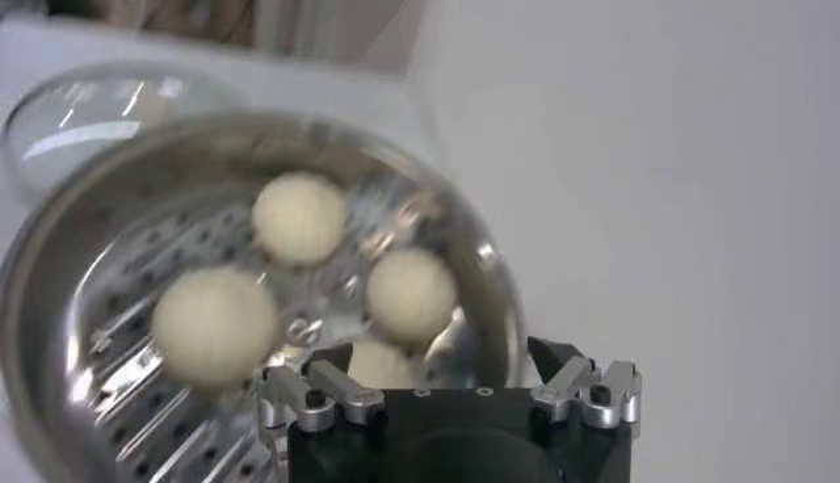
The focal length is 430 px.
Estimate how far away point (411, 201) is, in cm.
37.1
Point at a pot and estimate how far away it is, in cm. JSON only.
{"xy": [40, 277], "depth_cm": 22.6}
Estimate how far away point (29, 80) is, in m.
0.532
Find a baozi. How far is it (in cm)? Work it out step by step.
Location: (214, 324)
Endpoints: (176, 374), (254, 276)
Size in the image = sqrt((254 - 176)^2 + (374 - 276)^2) = 125 px
Physical size ≈ 7.4 cm
Depth = focal length * physical size / size in the image = 430 * 7.4 / 125 = 25.5 cm
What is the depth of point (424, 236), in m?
0.372
